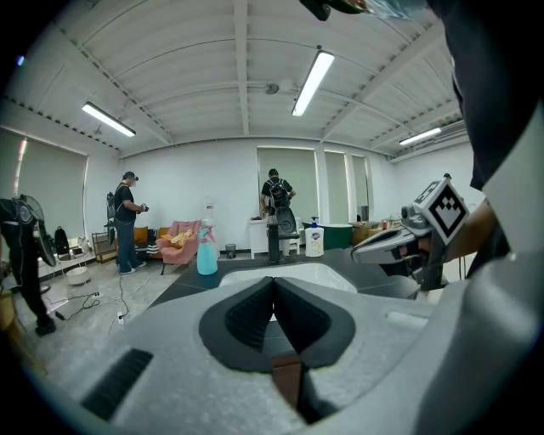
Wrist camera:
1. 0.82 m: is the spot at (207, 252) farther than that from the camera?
No
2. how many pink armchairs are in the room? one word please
one
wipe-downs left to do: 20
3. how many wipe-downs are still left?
20 wipe-downs
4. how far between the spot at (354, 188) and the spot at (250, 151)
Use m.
3.03
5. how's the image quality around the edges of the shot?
the fisheye view goes dark and curved toward the corners.
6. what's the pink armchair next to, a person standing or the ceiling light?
a person standing
